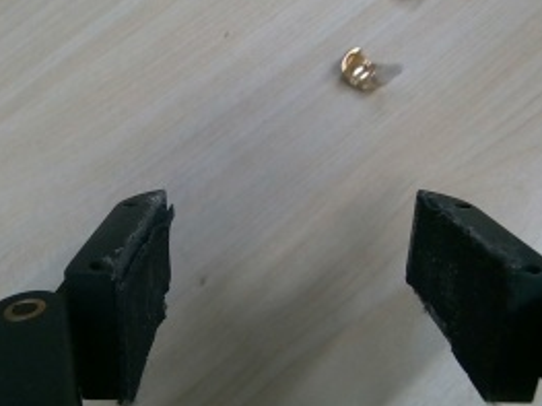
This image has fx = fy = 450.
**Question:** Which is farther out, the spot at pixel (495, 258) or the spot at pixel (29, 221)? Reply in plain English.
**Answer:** Between the spot at pixel (495, 258) and the spot at pixel (29, 221), the object deeper in the scene is the spot at pixel (29, 221).

